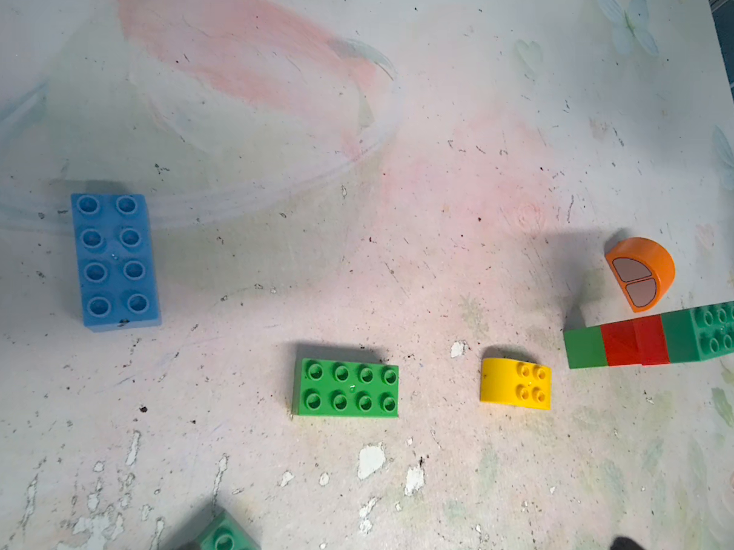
> Guess the length of the blue oblong brick.
Judging from the image, the blue oblong brick is about 6.5 cm long.
> Range to the blue oblong brick?
In this image, the depth of the blue oblong brick is roughly 20.6 cm.
